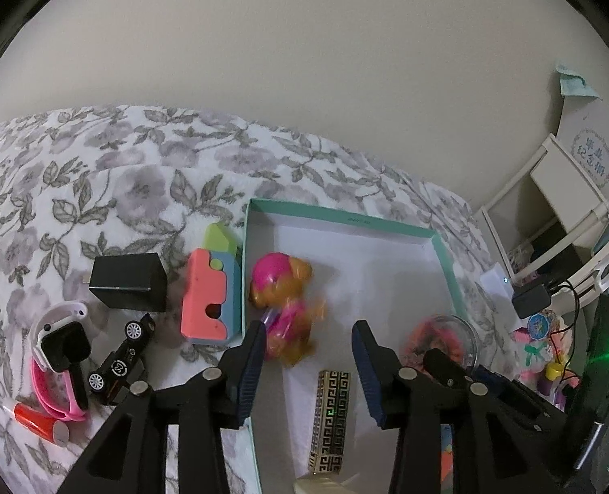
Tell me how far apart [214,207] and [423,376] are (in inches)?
8.74

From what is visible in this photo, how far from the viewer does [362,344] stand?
9.7 centimetres

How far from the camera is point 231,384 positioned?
0.070 meters

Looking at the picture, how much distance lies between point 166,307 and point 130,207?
0.112m

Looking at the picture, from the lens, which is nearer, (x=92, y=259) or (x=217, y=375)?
(x=217, y=375)

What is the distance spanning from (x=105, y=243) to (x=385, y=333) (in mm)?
272

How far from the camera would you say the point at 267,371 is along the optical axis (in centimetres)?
16.3

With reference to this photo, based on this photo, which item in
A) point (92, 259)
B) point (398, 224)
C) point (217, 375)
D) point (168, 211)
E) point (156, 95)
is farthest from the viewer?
point (156, 95)

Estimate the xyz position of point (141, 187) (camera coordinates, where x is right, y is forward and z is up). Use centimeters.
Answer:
(-16.9, 21.3, 6.5)

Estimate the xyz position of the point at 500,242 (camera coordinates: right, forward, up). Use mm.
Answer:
(438, 432, 18)

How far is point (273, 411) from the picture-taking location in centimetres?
14.7

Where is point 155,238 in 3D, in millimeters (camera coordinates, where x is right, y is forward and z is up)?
(-131, 192, 9)

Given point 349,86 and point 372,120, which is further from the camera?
point 372,120

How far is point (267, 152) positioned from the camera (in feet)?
1.003

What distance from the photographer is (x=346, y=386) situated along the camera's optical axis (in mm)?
158

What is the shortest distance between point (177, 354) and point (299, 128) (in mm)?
357

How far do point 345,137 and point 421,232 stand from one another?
8.25 inches

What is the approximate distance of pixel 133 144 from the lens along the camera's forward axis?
9.59 inches

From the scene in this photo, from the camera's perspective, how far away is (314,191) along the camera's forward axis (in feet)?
0.958

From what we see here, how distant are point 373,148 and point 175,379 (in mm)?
428

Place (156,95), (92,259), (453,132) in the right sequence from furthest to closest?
(453,132) → (156,95) → (92,259)

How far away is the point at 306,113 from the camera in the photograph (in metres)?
0.356

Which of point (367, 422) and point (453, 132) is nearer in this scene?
point (367, 422)
